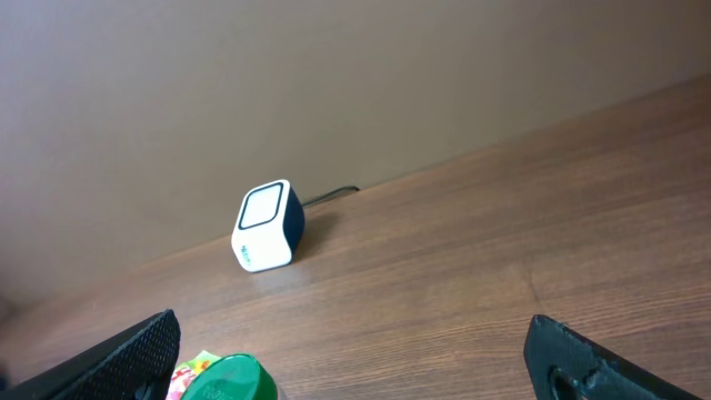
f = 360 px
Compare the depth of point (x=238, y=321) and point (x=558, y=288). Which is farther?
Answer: Point (x=238, y=321).
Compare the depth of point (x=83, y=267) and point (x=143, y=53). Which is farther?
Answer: Point (x=83, y=267).
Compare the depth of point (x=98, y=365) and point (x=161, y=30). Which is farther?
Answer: Point (x=161, y=30).
